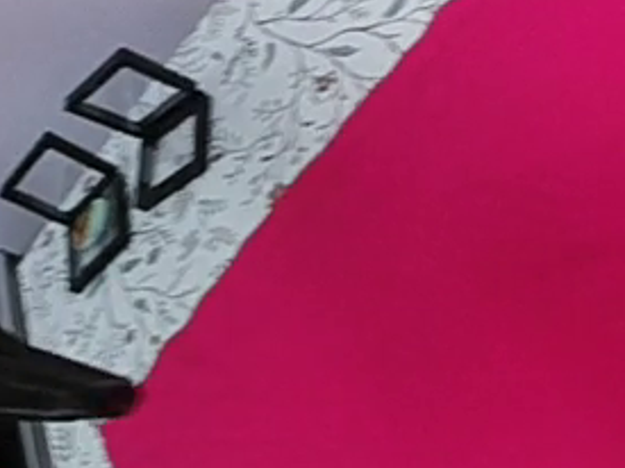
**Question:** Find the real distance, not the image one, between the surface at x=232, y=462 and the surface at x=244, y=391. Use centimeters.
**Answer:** 4

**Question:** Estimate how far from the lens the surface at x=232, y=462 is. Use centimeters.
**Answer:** 38

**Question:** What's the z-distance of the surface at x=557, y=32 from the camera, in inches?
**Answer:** 14

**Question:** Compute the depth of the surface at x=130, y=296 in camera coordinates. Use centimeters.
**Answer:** 52

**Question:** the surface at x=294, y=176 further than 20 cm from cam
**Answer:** yes

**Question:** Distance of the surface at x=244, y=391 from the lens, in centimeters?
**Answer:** 40

